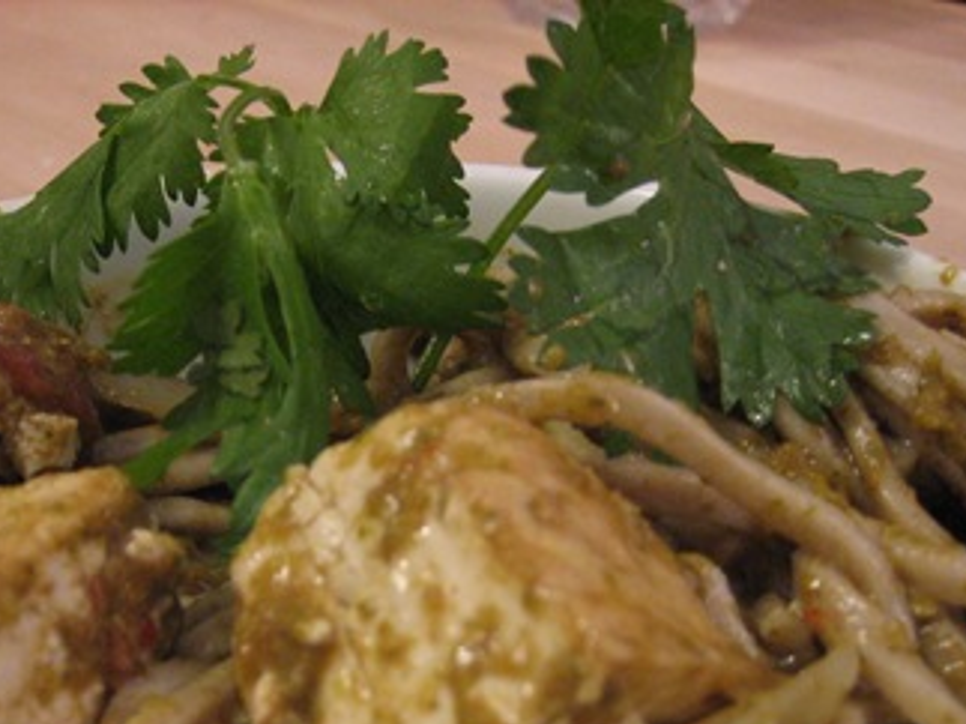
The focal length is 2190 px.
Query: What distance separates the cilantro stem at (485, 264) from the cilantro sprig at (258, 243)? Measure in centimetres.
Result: 2.4 cm
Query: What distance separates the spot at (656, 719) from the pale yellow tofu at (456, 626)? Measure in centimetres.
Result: 1.8 cm
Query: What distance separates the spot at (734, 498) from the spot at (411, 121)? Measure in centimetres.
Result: 5.7 cm
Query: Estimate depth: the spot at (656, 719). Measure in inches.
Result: The spot at (656, 719) sits about 6.8 in away.
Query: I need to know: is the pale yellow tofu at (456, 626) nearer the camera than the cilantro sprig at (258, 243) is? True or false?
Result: True.
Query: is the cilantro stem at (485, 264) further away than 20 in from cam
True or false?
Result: False.
